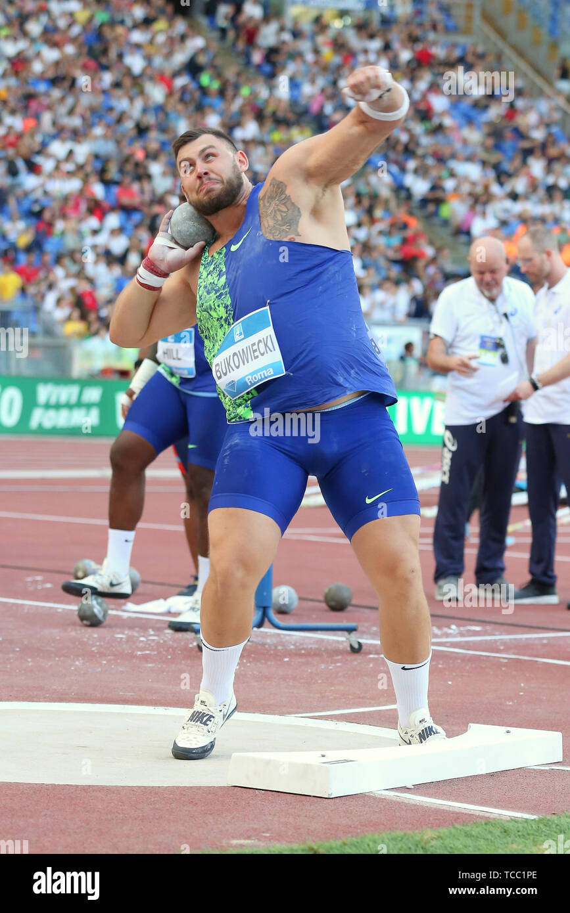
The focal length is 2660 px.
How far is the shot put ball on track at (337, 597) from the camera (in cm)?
1654.7
